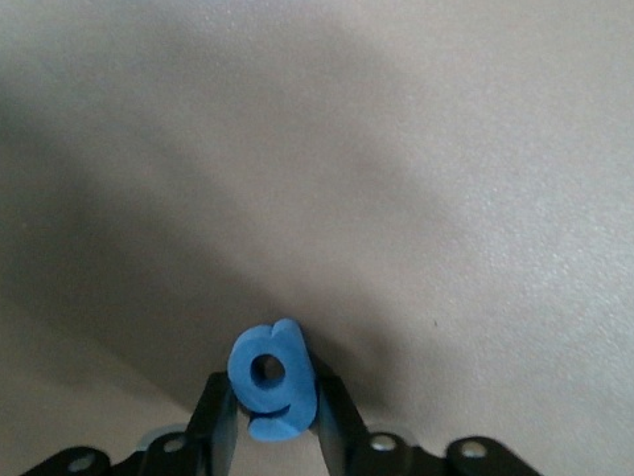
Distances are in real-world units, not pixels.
**Question:** I'd like to know the distance between the spot at (456,299) and the spot at (108,21). No need to be exact.
**Answer:** Close to 13cm.

**Question:** Can you tell how far the spot at (108,21) is from the camera? No need to be exact.
**Answer:** The spot at (108,21) sits about 15cm away.

**Question:** Kindly provide the distance between the spot at (21,12) and the spot at (399,64). No need to be exact.
**Answer:** Estimated: 12cm.

**Question:** Please report the distance between the lens and the spot at (399,64). No need to be exact.
**Answer:** Roughly 14cm from the viewpoint.

**Question:** From where this photo was taken, how far away is the spot at (456,299)? No need to be exact.
**Answer:** The spot at (456,299) sits about 15cm away.

**Question:** what depth is the spot at (21,12) at
No need to be exact.
**Answer:** Estimated at 15cm.

**Question:** What's the range from the camera to the spot at (91,60)? No need to be exact.
**Answer:** About 15cm from the camera.

**Question:** The spot at (91,60) and the spot at (65,70): distance? No need to be exact.
**Answer:** It comes to 1cm.

